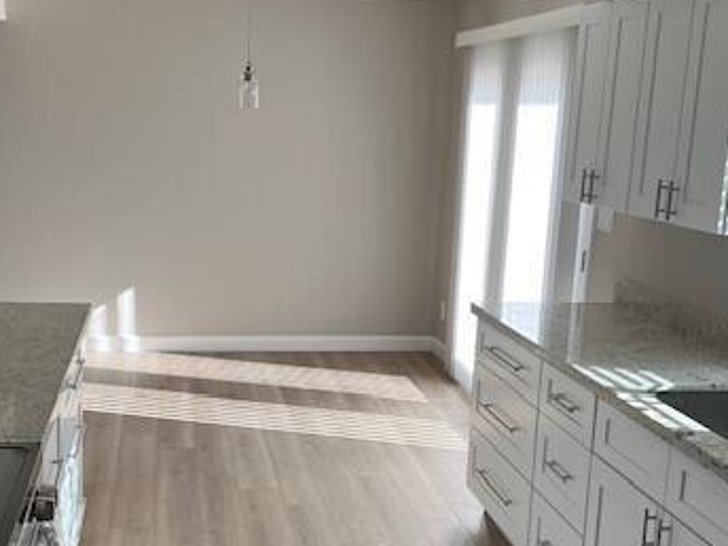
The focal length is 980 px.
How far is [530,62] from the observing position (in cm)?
541

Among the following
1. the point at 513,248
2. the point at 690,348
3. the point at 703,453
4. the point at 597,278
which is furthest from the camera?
the point at 513,248

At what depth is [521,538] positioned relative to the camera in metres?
3.55

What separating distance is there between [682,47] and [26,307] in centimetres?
238

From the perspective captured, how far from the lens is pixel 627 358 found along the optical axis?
3192mm

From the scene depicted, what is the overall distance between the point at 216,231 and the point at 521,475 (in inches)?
145

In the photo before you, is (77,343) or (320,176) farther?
(320,176)

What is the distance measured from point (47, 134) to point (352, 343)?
2511 millimetres

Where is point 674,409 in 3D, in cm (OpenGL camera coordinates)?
(88, -39, -275)

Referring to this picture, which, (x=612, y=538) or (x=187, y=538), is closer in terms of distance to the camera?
(x=612, y=538)

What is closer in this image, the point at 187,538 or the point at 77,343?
the point at 77,343

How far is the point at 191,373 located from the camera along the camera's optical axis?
6.23 meters

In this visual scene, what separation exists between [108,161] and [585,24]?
357 centimetres

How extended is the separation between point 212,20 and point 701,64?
4.11 meters

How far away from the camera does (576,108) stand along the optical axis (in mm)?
3911

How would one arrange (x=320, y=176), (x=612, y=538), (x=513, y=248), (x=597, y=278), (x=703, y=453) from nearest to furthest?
(x=703, y=453) < (x=612, y=538) < (x=597, y=278) < (x=513, y=248) < (x=320, y=176)

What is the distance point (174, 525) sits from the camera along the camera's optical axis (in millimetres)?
3945

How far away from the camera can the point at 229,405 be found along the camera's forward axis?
18.4ft

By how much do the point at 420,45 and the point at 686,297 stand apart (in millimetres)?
3608

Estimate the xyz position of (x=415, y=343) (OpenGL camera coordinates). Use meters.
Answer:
(0.38, -0.52, -7.11)

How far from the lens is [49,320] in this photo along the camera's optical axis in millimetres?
3255

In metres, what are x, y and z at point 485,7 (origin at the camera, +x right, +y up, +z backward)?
(0.75, 1.63, -6.08)

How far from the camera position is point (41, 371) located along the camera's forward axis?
2626 millimetres
